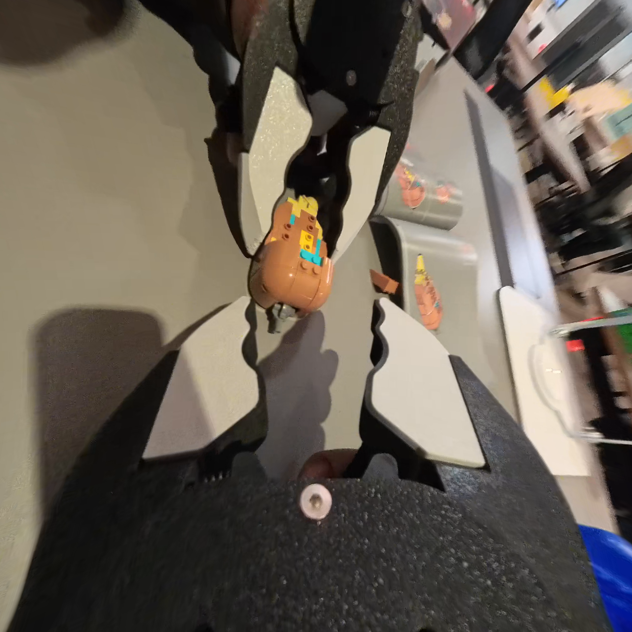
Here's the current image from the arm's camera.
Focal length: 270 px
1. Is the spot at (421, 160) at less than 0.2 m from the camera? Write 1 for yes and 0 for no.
0
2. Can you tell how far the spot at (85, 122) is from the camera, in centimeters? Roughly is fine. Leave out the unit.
15
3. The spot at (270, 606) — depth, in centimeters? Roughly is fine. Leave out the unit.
4
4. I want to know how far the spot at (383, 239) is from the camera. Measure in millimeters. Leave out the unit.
259
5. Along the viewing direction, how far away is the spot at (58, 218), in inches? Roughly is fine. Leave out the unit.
5
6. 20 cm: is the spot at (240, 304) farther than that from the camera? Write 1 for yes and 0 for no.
0
